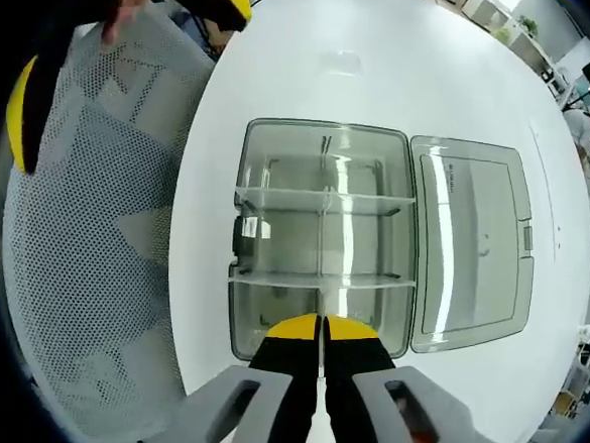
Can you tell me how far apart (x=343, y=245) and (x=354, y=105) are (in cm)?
14.3

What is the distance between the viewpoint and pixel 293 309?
0.161 metres

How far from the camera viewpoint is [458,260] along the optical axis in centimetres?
12.2

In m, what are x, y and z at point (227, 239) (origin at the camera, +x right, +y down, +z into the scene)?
(-0.057, 0.015, 0.173)

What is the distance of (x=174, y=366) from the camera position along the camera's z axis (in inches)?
6.41

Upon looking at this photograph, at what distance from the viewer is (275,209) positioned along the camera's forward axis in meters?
0.174

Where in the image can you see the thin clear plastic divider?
(320,278)

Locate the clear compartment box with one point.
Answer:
(276, 141)

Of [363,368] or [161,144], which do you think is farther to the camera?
[161,144]

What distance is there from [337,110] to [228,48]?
189mm

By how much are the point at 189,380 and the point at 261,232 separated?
0.579 ft

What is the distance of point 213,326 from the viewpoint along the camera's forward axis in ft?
0.529

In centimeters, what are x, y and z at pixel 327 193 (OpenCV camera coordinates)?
(1.9, -1.7, 12.4)

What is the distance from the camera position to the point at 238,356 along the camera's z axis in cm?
11.2

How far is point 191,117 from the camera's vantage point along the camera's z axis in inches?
8.19

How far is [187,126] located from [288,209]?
0.161 metres

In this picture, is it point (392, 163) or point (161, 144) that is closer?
point (392, 163)

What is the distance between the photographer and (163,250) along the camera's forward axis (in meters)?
0.186

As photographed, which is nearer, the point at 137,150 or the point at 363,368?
the point at 363,368
